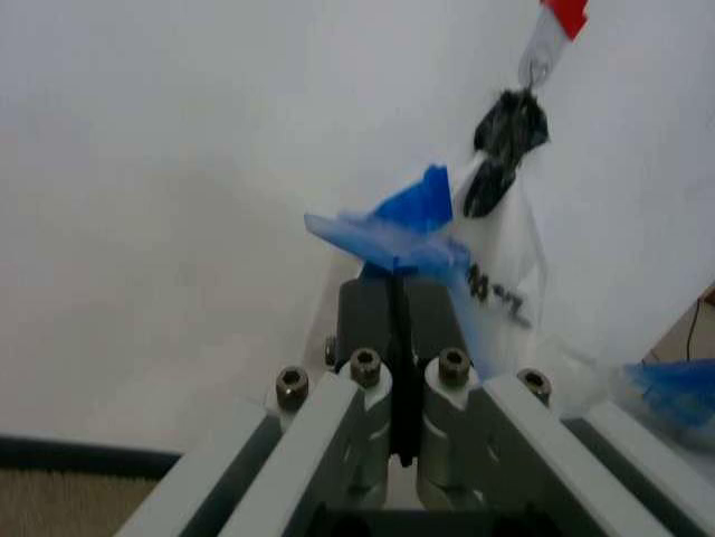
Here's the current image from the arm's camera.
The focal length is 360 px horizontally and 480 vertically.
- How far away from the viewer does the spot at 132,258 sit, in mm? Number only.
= 409
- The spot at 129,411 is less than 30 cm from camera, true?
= No.
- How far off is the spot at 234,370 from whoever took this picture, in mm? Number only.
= 516
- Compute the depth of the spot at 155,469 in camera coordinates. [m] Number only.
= 0.580
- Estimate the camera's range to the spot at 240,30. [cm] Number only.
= 32.4
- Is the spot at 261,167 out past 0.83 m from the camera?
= No.
